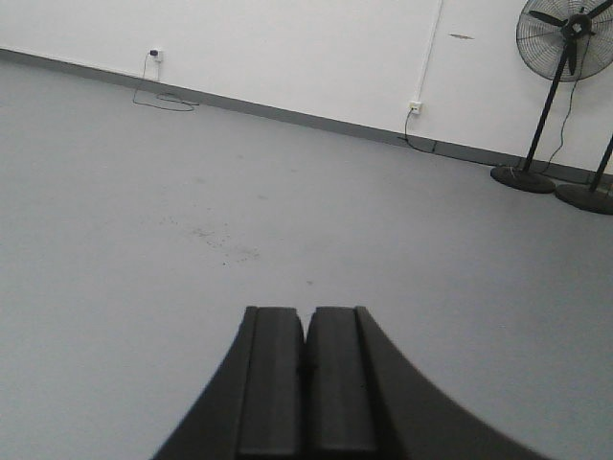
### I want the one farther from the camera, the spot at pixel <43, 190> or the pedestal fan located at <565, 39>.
the pedestal fan located at <565, 39>

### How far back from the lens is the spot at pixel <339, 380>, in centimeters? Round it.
11 centimeters

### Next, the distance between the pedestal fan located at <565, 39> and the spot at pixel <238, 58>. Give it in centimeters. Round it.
223 centimeters

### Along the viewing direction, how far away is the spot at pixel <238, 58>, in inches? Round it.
145 inches

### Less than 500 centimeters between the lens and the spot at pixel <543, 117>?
yep

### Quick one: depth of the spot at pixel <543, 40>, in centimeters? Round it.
294 centimeters

